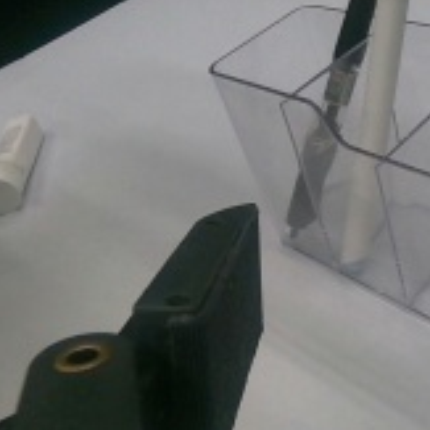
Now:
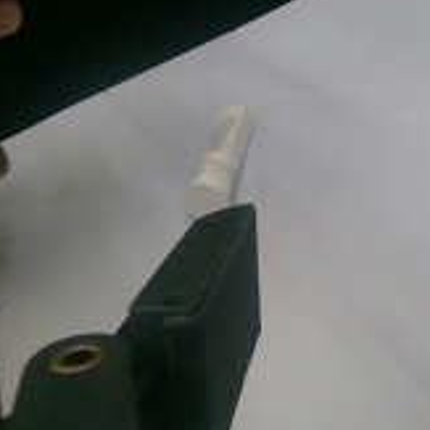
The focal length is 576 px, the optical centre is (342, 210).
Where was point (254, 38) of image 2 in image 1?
[44, 61]
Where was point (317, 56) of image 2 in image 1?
[103, 70]
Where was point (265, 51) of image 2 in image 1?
[55, 71]
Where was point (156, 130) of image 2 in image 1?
out of view
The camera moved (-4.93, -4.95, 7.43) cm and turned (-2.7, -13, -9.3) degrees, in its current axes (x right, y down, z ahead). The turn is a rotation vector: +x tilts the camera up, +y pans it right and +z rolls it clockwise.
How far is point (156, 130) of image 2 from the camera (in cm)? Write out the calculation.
In image 1: out of view, so can't triangulate
Estimated depth ≈ 42.5 cm
